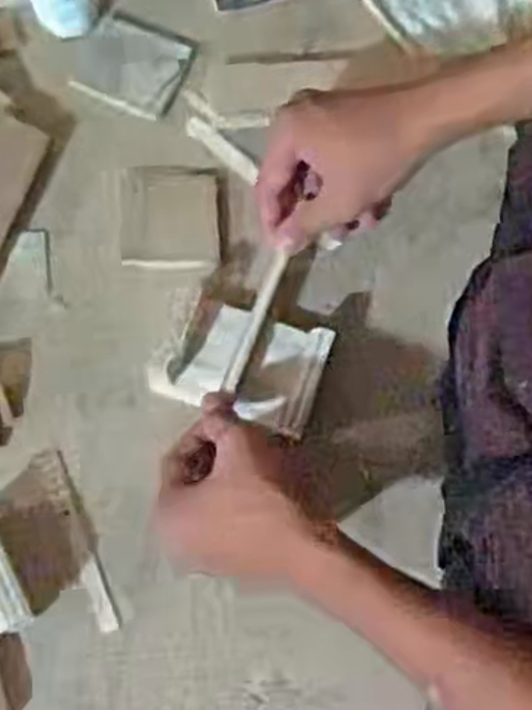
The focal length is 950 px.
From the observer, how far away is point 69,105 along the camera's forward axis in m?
0.69

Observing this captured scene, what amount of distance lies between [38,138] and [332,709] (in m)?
0.42

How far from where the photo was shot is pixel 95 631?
586 mm

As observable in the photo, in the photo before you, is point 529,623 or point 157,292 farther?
point 157,292

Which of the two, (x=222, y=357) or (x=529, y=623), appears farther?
(x=222, y=357)

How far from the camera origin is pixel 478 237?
2.192ft

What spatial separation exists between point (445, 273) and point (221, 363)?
17.5 cm

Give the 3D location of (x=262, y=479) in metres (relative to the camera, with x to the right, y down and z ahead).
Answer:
(-0.002, 0.066, 0.498)

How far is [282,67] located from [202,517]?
0.35 meters

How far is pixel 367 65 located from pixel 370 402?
9.89 inches

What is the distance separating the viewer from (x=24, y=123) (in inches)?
25.56

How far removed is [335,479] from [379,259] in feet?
0.54

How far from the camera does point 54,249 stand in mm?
642

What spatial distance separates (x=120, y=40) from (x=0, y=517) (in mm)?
350

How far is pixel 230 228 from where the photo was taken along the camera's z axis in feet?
2.16

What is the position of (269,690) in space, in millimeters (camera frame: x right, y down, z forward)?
(2, 206, 580)

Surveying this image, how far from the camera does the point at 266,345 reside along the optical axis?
615mm

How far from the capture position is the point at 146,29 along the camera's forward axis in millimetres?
699

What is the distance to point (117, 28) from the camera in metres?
0.70

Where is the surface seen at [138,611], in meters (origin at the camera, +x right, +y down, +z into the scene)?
(-0.081, 0.162, 0.591)
